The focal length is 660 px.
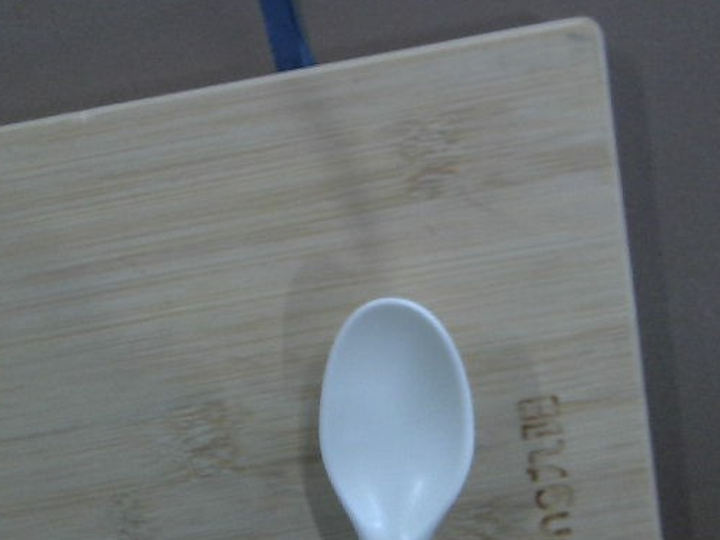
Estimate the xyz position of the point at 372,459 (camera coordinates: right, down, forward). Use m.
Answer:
(0.003, 0.042, 0.149)

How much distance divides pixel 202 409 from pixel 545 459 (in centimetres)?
8.7

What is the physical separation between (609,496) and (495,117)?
10.0 centimetres

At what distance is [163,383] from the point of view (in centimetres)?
16.6

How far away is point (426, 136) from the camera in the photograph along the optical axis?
0.158m

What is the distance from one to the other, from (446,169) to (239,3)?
0.069m

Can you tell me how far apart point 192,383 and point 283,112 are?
7.1 cm

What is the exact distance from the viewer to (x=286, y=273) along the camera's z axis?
0.532 feet

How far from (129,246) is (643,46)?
0.460 ft

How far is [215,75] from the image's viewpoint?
17.1cm

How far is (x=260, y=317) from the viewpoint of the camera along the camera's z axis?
16.4cm

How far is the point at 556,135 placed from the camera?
0.520 ft

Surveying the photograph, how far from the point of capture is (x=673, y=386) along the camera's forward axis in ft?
0.602

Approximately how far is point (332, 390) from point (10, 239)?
8.6 cm

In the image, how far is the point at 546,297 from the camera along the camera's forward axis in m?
0.164

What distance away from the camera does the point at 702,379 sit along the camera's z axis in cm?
18.3

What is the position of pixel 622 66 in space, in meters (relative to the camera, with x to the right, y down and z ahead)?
(0.068, -0.053, 0.172)

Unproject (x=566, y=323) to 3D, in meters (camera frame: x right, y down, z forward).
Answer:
(0.051, 0.013, 0.165)
